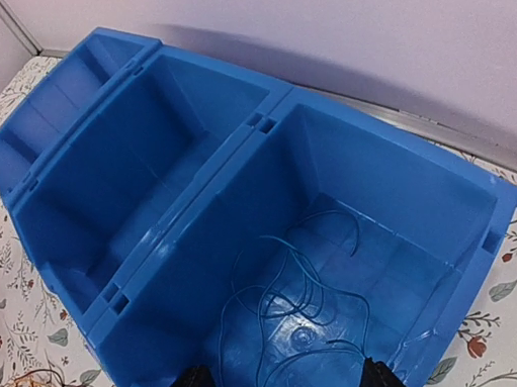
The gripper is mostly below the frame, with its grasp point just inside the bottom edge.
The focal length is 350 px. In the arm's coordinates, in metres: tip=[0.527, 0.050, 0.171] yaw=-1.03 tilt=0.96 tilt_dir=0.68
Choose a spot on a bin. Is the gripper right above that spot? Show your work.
Bin: pixel (76, 95)
Spot straight below the gripper: (325, 377)
Error right in the picture: about -0.272 m
Error up in the picture: about 0.297 m
Picture right, in the arm's axes = (cos(yaw), sin(yaw)) = (cos(-1.03), sin(-1.03)) = (0.515, -0.857)
Picture up, in the arm's axes = (-sin(yaw), cos(yaw)) = (0.857, 0.515)
Move = error right * picture right + error up * picture up = -0.272 * (0.515, -0.857) + 0.297 * (0.857, 0.515) = (0.114, 0.386) m
New position = tip + move = (0.527, 0.050) + (0.114, 0.386) = (0.641, 0.436) m
Distance to move = sqrt(0.114^2 + 0.386^2) = 0.402 m
Lined up (within 0.02 m)? 0.402 >= 0.02, so no
